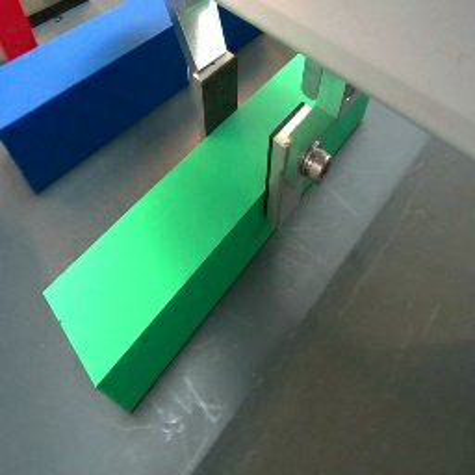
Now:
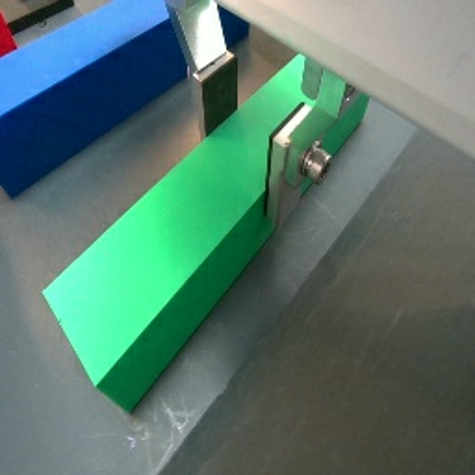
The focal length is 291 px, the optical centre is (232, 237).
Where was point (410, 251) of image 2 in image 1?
[442, 248]
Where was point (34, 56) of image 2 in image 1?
[59, 52]
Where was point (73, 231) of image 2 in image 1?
[99, 226]
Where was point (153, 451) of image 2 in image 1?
[187, 443]
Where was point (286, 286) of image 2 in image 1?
[312, 282]
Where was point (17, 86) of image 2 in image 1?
[45, 82]
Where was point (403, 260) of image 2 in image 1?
[434, 257]
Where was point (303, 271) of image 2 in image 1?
[327, 267]
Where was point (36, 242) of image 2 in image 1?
[63, 237]
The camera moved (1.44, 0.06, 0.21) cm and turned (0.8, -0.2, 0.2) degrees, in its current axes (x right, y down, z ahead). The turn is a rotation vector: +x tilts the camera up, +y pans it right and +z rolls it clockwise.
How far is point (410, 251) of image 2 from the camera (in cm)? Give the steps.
Same point in image 1: (442, 248)
Lens distortion: small
Without the rotation = (442, 248) rotated by (-0.8, 0.2, -0.2) degrees = (444, 251)
Shift in x = 444 − 410 = 34 px
Pixels from centre = 444 − 232 = 212 px
Depth = (focal length × move right − pixels from centre × move ahead) ÷ shift = (291 × 1.44 − 212 × 0.21) ÷ 34 = (419.04 − 44.52) ÷ 34 = 374.52 ÷ 34 = 11.0 cm
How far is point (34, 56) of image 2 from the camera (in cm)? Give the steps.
Same point in image 1: (59, 52)
Lens distortion: small, but non-square pixels can throw off triangulation
Depth ≈ 16.4 cm
